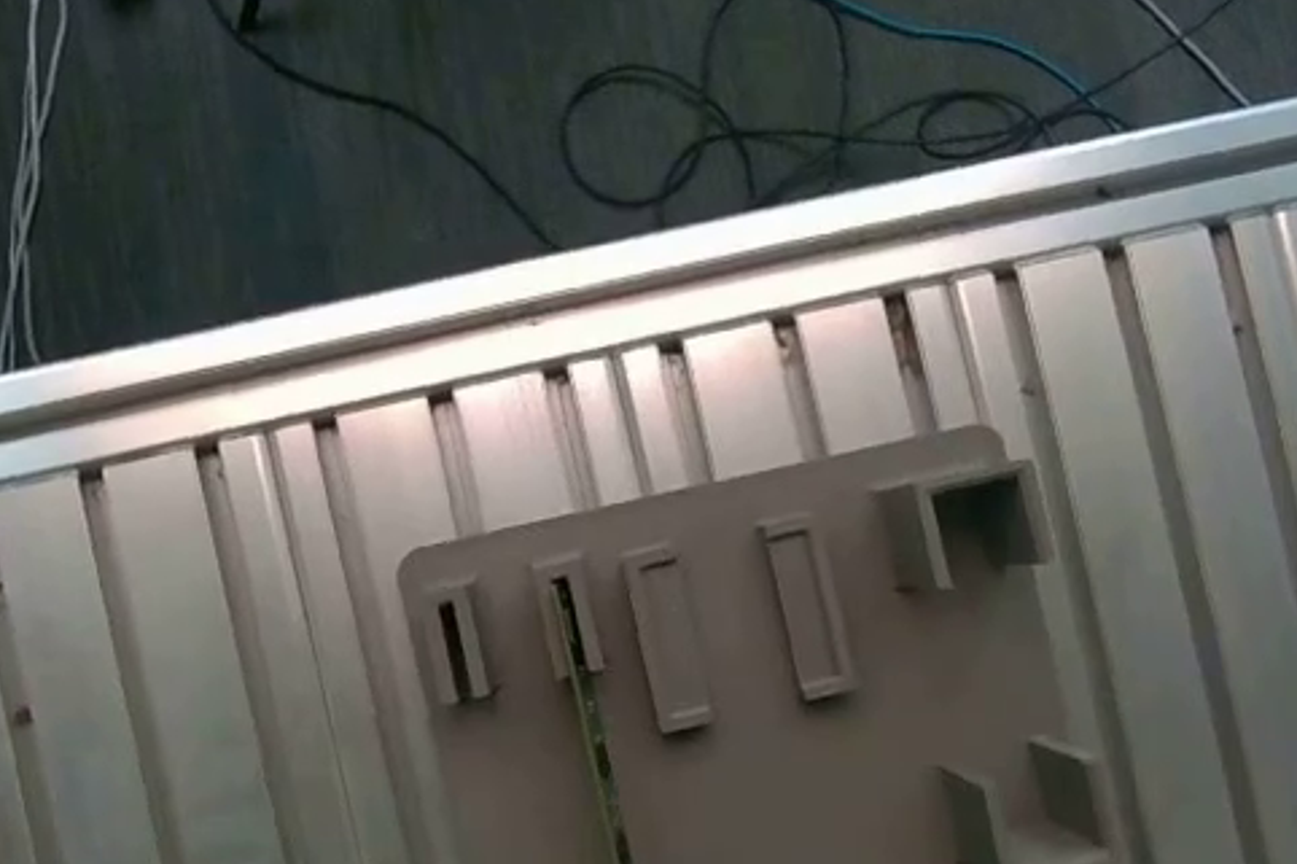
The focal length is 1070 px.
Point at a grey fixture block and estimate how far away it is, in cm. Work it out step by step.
Pixel: (986, 501)
Edges: (891, 543), (1041, 510)
Apparent span = √((1041 - 891)² + (543 - 510)²) = 154 px
Real span ≈ 4.6 cm
Depth = focal length · real span / apparent span = 1070 · 4.6 / 154 = 32.0 cm
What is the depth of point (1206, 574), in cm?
36.7
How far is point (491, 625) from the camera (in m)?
0.350
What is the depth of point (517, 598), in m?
0.351
